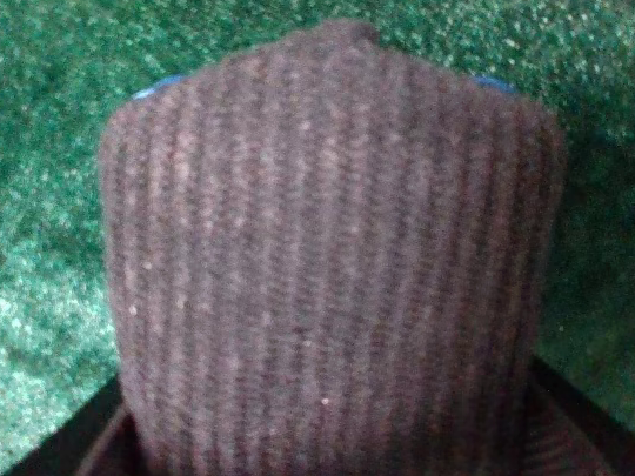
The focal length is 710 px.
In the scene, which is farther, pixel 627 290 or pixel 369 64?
pixel 627 290

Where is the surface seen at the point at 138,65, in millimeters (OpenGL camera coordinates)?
(-26, 25, -102)

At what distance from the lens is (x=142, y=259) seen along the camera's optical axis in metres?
0.085

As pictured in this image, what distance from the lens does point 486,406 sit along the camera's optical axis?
0.091 meters

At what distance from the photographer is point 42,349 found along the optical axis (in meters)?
0.121

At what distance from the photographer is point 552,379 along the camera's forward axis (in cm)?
10.7

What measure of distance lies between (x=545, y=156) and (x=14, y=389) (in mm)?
96

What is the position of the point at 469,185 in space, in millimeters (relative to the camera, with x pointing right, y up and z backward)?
(17, 6, -81)

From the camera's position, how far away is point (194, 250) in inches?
3.24

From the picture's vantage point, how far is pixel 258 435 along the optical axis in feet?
0.288

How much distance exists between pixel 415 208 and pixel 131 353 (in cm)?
4.0

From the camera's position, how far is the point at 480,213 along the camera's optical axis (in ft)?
0.271

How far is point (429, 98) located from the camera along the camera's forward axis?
0.266 ft

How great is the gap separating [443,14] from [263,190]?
39 mm

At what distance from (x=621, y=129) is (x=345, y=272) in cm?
4.9

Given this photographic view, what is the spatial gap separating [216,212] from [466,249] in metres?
0.029

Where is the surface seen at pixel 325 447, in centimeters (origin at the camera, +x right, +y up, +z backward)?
(0.1, -2.6, -8.8)

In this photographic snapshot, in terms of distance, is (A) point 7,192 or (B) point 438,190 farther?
(A) point 7,192

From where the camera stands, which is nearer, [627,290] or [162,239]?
[162,239]

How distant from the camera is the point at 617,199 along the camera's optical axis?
0.107 m
